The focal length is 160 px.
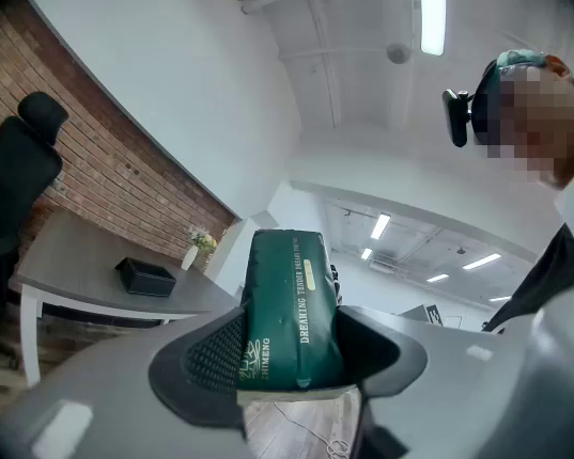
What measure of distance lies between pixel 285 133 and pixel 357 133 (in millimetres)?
941

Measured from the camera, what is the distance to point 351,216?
399.2 centimetres

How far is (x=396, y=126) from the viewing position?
1674 millimetres

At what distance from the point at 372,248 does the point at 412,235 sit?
1.880m

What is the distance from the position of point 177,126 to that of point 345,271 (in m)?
6.149

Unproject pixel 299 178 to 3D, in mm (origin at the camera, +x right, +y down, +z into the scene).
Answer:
(152, -607, 1876)

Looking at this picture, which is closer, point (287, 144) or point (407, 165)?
point (407, 165)

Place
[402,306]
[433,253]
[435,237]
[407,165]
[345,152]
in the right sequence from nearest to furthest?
[407,165]
[345,152]
[435,237]
[433,253]
[402,306]

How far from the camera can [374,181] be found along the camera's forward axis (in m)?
1.536

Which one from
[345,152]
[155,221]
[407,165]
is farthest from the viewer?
[345,152]

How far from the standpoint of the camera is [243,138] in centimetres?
136.8

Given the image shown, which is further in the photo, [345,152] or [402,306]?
[402,306]

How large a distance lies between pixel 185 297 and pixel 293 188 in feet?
5.689

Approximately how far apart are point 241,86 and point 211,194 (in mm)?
998

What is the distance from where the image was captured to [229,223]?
1.747 meters

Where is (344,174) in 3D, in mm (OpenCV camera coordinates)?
(638, -615, 1691)

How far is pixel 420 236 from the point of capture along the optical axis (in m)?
3.324

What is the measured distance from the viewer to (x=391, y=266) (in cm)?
519.3

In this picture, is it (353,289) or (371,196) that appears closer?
(371,196)

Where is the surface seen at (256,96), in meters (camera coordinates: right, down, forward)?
(-0.298, -1.283, 1.294)

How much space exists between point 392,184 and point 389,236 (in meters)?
3.218

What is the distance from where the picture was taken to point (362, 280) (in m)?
5.416

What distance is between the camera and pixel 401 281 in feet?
16.292
